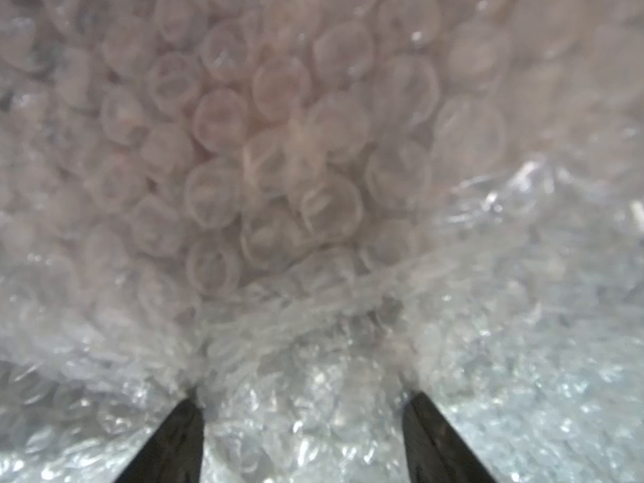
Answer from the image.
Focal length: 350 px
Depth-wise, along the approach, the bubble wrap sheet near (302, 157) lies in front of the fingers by 0.2 inches.
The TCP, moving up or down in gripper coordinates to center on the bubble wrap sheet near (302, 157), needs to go 2.6 inches up.
